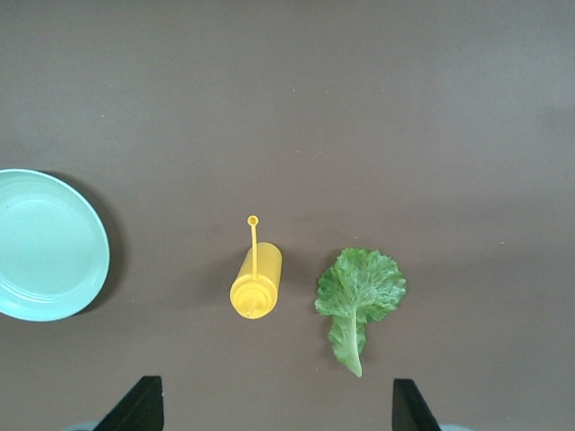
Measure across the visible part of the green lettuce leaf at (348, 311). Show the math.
True span ~ 14.2 cm
Edges: (331, 344), (380, 252)
Apparent span = sqrt((380 - 331)**2 + (344 - 252)**2) = 104 px
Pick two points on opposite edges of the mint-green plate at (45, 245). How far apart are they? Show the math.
True span ~ 19.3 cm
Edges: (45, 174), (45, 320)
Apparent span = 320 - 174 = 146 px
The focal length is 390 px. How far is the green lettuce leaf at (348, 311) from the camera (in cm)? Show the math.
Distance from the camera = focal length * true span / apparent span = 390 * 14.2 / 104 = 53.2 cm
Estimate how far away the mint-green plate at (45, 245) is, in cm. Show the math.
Distance from the camera = focal length * true span / apparent span = 390 * 19.3 / 146 = 51.6 cm
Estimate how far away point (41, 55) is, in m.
0.463
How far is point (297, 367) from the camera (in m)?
0.570
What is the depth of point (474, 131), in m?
0.496
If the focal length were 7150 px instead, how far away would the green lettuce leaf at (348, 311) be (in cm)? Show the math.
Distance from the camera = focal length * true span / apparent span = 7150 * 14.2 / 104 = 976.2 cm
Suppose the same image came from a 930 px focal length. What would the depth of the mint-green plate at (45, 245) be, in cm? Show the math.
Distance from the camera = focal length * true span / apparent span = 930 * 19.3 / 146 = 122.9 cm
